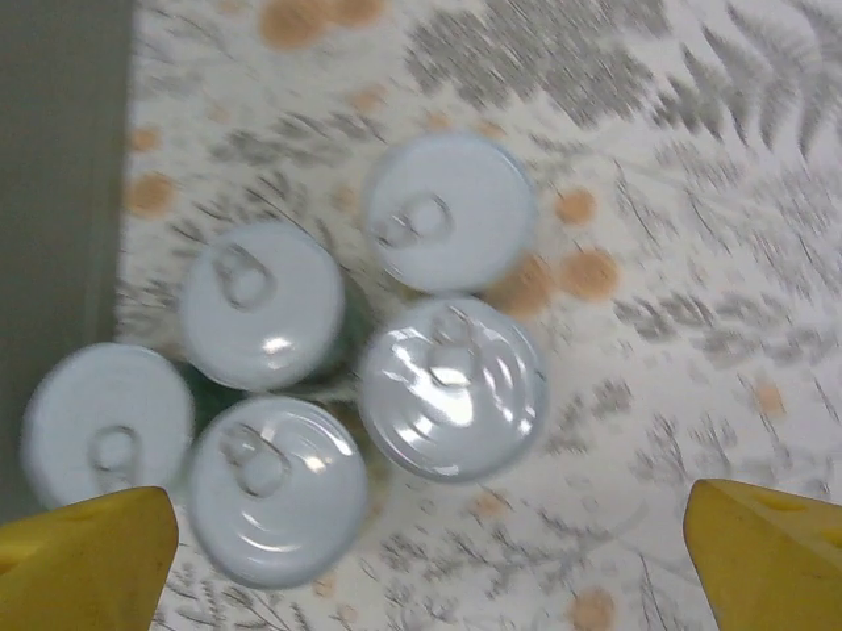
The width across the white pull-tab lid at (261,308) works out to 7.1 cm.
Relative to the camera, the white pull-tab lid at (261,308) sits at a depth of 21.9 cm.
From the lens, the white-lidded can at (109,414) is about 21.5 cm away.
